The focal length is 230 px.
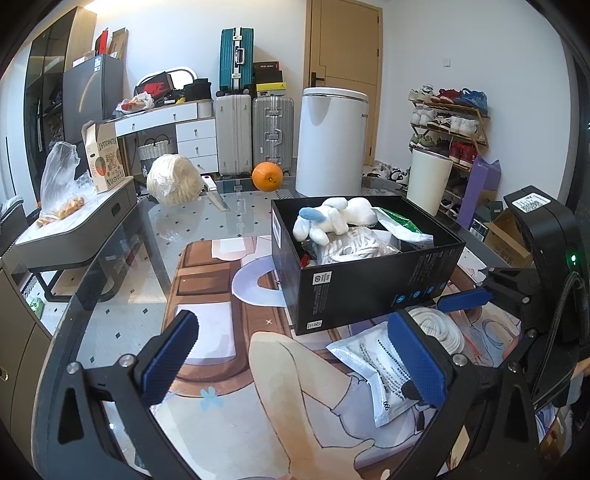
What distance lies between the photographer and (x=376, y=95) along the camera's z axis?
6.856 ft

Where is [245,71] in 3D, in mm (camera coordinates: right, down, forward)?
(-393, -1410, 1410)

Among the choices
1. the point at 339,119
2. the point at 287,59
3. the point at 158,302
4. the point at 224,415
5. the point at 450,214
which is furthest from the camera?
the point at 287,59

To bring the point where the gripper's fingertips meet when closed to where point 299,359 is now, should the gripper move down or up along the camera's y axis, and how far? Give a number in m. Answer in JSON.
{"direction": "down", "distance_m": 0.054}

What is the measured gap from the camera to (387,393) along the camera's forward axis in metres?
0.122

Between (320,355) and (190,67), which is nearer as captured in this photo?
(320,355)

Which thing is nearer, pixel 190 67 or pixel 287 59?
pixel 190 67

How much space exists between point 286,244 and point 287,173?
1.901 m

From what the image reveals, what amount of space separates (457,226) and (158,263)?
53.9 cm

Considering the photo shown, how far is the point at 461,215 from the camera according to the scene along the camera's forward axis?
1208 mm

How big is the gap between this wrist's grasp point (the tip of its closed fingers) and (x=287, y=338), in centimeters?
6.5

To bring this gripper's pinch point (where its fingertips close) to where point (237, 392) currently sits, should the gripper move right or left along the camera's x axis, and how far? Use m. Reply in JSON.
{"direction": "left", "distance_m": 0.040}

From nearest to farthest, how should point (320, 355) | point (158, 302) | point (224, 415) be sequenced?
point (224, 415) → point (320, 355) → point (158, 302)

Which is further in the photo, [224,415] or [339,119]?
[339,119]

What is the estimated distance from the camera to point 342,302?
17.0 cm

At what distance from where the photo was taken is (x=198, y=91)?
4.628ft

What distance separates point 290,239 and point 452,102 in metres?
1.714

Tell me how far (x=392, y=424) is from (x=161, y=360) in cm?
15.2

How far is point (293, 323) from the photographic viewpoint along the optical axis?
0.610 feet

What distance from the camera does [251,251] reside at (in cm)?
28.3

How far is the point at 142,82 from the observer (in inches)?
53.72

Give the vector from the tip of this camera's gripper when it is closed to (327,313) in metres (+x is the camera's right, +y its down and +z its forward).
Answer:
(0.027, 0.019, 0.042)

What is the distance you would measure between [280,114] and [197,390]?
1.917m

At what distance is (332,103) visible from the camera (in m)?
0.341

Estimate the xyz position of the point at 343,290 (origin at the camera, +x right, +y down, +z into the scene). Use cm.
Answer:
(3.6, 3.3, 16.2)

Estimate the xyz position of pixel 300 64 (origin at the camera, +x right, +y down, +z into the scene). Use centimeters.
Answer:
(6.5, -183.8, 176.3)

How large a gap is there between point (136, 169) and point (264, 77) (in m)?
1.498
